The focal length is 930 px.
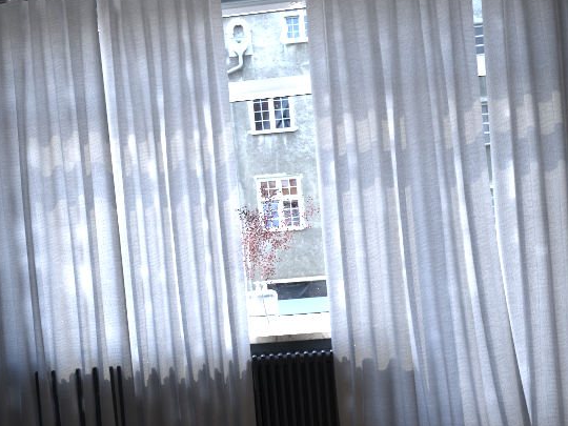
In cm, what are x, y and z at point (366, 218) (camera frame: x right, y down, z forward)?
(42, 3, 491)

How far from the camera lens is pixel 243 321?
4.96 metres

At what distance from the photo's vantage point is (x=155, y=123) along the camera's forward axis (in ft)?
16.2

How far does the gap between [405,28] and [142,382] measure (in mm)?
2309

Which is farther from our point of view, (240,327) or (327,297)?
(327,297)

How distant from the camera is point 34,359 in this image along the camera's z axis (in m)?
5.02

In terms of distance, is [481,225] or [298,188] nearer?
[481,225]

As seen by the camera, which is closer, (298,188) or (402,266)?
(402,266)

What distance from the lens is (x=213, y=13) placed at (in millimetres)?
4950

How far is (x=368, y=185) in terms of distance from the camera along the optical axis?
4.91m

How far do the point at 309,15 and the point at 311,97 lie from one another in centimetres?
42

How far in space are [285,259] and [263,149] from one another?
2.09ft

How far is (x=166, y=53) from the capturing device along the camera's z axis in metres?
4.95

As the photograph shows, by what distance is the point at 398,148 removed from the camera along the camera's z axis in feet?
16.1

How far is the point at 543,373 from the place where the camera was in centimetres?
493

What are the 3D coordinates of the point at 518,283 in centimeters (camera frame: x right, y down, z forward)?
(120, 37, 493)

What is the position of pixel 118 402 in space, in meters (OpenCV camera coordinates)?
(-0.90, 1.04, 5.01)

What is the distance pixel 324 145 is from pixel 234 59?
83 cm

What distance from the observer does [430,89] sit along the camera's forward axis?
16.2 ft

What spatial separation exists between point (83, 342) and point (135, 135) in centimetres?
116

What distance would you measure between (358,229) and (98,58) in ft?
5.43
